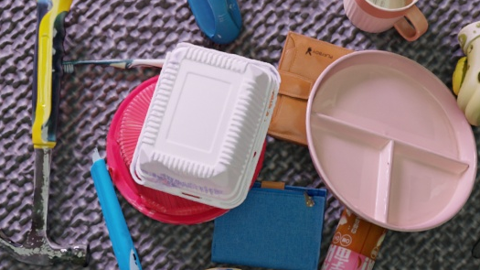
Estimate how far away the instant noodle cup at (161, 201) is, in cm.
98.4
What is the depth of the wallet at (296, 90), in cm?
102.9
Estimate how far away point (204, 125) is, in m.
0.89
